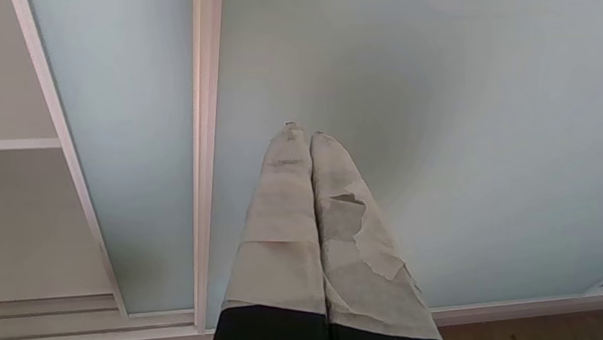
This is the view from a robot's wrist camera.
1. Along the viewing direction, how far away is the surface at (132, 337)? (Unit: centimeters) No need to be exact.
The surface at (132, 337) sits about 88 cm away.
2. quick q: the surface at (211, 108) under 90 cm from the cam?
yes
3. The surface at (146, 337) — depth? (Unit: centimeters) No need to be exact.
That's 89 cm.
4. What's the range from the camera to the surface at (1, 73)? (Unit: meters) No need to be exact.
About 0.60 m.
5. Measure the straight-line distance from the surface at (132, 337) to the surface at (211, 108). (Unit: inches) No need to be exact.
Around 24 in, point to point.
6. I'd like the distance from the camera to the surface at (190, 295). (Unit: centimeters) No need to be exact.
It's roughly 81 cm from the lens.
